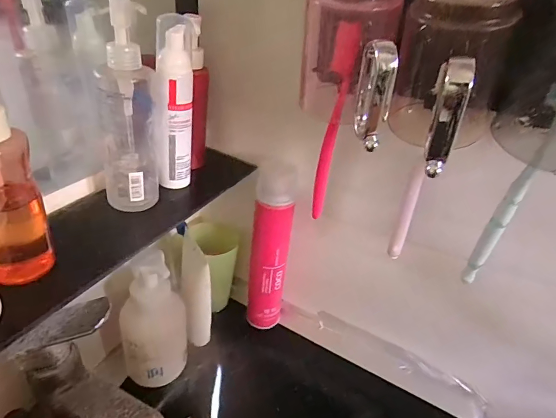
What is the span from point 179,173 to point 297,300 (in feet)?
0.93

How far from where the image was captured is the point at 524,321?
446 mm

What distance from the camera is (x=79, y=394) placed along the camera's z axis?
1.181ft

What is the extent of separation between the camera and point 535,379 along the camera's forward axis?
0.48 meters

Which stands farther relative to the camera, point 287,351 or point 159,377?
point 287,351

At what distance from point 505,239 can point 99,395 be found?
17.13 inches

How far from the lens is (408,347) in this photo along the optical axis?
555mm

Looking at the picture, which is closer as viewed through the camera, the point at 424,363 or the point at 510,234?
the point at 510,234

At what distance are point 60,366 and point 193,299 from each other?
188mm

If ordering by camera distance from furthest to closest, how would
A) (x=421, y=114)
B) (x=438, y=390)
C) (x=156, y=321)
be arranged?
(x=438, y=390) → (x=156, y=321) → (x=421, y=114)

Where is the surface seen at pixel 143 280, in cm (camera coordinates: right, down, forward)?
(-15.2, 8.0, 43.7)

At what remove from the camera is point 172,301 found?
18.39 inches

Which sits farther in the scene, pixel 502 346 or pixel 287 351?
pixel 287 351

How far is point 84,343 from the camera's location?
19.18 inches

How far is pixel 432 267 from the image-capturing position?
19.22 inches

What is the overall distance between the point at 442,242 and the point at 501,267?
0.07 meters

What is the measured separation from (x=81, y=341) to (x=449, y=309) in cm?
47.1

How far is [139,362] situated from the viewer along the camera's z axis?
47.9cm

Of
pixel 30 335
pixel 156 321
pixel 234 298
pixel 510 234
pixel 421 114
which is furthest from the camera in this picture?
pixel 234 298

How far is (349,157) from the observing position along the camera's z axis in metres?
0.45

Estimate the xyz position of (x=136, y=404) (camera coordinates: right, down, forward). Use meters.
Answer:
(-0.134, 0.186, 0.368)

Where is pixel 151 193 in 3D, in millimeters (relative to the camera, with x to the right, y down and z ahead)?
(-133, -16, 409)

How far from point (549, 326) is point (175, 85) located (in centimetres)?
47.3
